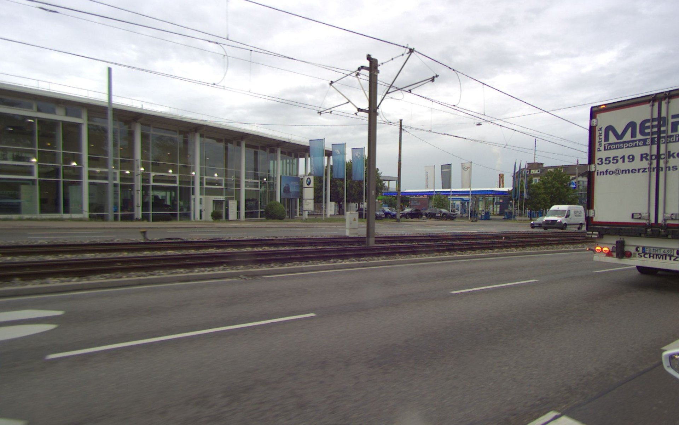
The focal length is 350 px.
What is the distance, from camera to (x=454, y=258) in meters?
11.8

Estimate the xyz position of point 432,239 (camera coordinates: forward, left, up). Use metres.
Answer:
(18.31, -4.76, -1.24)

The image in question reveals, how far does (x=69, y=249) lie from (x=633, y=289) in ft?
46.5

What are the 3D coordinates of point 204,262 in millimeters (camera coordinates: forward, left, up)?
(8709, 3439, -1137)

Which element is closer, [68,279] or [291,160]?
[68,279]

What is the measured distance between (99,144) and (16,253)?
79.3 m

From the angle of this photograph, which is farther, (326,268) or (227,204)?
(227,204)

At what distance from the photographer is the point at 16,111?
922 inches

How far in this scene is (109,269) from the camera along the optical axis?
7.56 m

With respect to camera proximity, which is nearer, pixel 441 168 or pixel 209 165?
pixel 209 165

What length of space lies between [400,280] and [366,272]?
1.08m

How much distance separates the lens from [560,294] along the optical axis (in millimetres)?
6633

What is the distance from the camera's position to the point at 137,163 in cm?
2541

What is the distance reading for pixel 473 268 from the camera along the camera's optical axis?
32.0 ft

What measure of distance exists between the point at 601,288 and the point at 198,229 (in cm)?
1996

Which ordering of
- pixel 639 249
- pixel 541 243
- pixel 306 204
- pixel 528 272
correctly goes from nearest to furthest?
pixel 639 249 < pixel 528 272 < pixel 541 243 < pixel 306 204

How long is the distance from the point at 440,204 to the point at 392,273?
47.8 metres

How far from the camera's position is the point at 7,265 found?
7434 mm

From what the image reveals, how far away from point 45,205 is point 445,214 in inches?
1733

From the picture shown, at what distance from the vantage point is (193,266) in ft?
27.9

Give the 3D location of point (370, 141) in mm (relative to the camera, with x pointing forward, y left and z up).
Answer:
(14496, -1180, 2957)

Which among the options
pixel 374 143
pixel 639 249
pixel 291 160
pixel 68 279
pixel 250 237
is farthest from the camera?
pixel 291 160

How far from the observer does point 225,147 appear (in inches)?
1533
